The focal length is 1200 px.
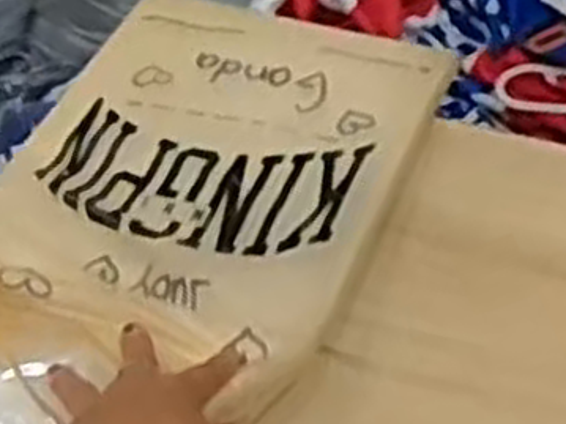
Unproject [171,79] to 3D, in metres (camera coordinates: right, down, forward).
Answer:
(-0.073, -0.086, 0.778)

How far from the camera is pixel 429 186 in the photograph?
2.318 ft

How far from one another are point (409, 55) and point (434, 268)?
0.176 meters

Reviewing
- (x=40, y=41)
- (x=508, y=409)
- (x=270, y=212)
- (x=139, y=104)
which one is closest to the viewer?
(x=508, y=409)

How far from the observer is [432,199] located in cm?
70.1

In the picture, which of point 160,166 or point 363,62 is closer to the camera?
point 160,166

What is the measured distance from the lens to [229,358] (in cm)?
60.3

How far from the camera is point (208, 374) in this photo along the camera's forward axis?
569mm

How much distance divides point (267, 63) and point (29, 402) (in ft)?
0.960

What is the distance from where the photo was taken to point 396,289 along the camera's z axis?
660 mm

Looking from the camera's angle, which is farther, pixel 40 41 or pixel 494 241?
pixel 40 41

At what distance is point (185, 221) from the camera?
672 mm

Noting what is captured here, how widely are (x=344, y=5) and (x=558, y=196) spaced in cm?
28.1

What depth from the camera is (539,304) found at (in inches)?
25.66

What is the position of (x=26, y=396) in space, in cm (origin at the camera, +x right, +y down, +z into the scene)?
(-13.1, 9.5, 60.5)

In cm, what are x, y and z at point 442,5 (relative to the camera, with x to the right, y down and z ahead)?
(12.9, -16.9, 100.4)

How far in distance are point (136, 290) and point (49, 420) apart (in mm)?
93

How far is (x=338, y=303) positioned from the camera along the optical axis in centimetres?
64.8

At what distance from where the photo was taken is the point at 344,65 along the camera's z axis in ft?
2.562

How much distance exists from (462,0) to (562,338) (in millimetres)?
424

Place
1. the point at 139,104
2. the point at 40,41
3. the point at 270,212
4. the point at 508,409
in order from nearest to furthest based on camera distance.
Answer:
the point at 508,409, the point at 270,212, the point at 139,104, the point at 40,41

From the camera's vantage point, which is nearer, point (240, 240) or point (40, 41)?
point (240, 240)

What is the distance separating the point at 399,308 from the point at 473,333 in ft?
0.132
